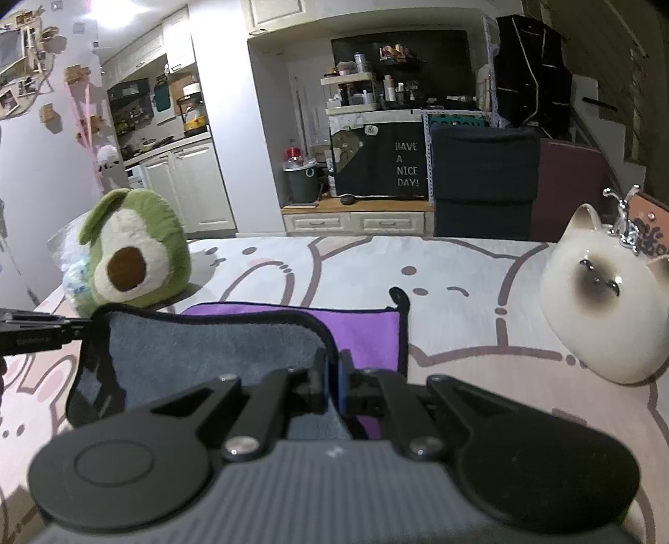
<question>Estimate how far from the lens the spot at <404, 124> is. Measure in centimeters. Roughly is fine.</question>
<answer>163 centimeters</answer>
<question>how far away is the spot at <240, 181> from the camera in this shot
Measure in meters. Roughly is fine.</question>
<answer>2.06 meters</answer>
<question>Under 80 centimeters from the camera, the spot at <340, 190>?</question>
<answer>no</answer>
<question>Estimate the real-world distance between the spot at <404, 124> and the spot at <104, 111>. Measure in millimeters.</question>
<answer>1555 millimeters</answer>
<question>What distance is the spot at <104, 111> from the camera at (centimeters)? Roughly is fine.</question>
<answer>79 centimeters</answer>
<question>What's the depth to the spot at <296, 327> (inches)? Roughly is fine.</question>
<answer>6 inches</answer>
